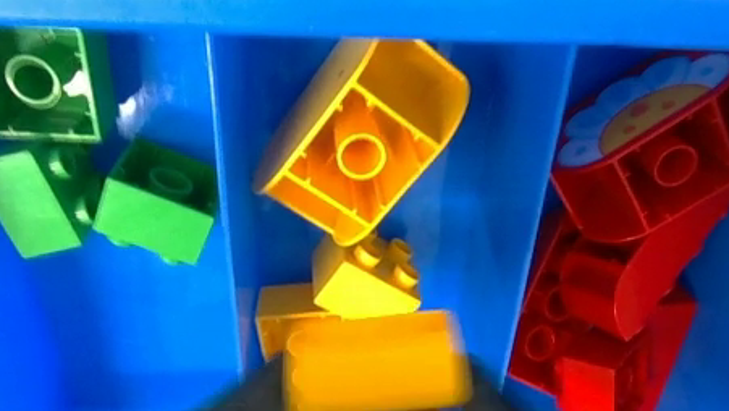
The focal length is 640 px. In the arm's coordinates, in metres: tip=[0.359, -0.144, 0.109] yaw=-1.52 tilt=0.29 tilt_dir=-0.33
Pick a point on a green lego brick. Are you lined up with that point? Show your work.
Green lego brick: at (42, 81)
Going straight down, the gripper lands at: (352, 193)
Error right in the image ≈ -0.085 m
Error up in the image ≈ 0.048 m
Image right, in the arm's axes = (cos(yaw), sin(yaw)) = (cos(-1.52), sin(-1.52)) = (0.051, -0.999)
Image up, in the arm's axes = (-sin(yaw), cos(yaw)) = (0.999, 0.051)
Move = error right · image right + error up · image up = -0.085 · (0.051, -0.999) + 0.048 · (0.999, 0.051) = (0.044, 0.087) m
Goal = tip + move = (0.359, -0.144) + (0.044, 0.087) = (0.403, -0.057) m
Length of the move = √(0.044² + 0.087²) = 0.097 m
Lined up (within 0.02 m)? 0.097 ≥ 0.02, so no
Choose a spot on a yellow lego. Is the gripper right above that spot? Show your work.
Yellow lego: at (366, 279)
Going straight down, the gripper lands at: (352, 193)
Error right in the image ≈ 0.002 m
Error up in the image ≈ -0.016 m
Image right, in the arm's axes = (cos(yaw), sin(yaw)) = (cos(-1.52), sin(-1.52)) = (0.051, -0.999)
Image up, in the arm's axes = (-sin(yaw), cos(yaw)) = (0.999, 0.051)
Move = error right · image right + error up · image up = 0.002 · (0.051, -0.999) + (-0.016) · (0.999, 0.051) = (-0.016, -0.003) m
Goal = tip + move = (0.359, -0.144) + (-0.016, -0.003) = (0.343, -0.147) m
Length of the move = √((-0.016)² + (-0.003)²) = 0.016 m
Lined up (within 0.02 m)? 0.016 < 0.02, so yes
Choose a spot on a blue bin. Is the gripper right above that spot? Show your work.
Blue bin: at (13, 371)
Going straight down, the gripper lands at: (352, 193)
Error right in the image ≈ -0.118 m
Error up in the image ≈ -0.045 m
Image right, in the arm's axes = (cos(yaw), sin(yaw)) = (cos(-1.52), sin(-1.52)) = (0.051, -0.999)
Image up, in the arm's axes = (-sin(yaw), cos(yaw)) = (0.999, 0.051)
Move = error right · image right + error up · image up = -0.118 · (0.051, -0.999) + (-0.045) · (0.999, 0.051) = (-0.051, 0.116) m
Goal = tip + move = (0.359, -0.144) + (-0.051, 0.116) = (0.308, -0.028) m
Length of the move = √((-0.051)² + 0.116²) = 0.127 m
Lined up (within 0.02 m)? 0.127 ≥ 0.02, so no
